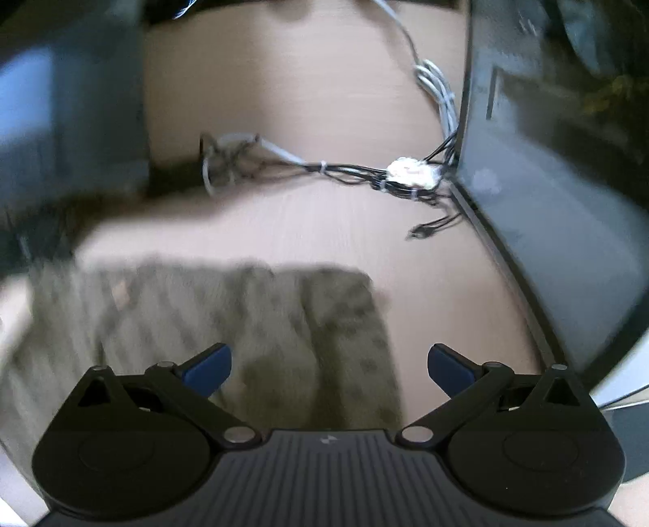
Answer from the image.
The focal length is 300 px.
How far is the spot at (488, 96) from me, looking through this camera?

Looks like 27.1 cm.

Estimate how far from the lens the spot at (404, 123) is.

Somewhere near 43.0 cm.

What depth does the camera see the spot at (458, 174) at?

The depth is 39.2 cm.

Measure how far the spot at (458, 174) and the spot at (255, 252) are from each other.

Roughly 30.5 cm in a straight line.

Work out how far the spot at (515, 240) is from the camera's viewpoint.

It's roughly 24.8 cm from the lens.

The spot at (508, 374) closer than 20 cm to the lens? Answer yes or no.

yes

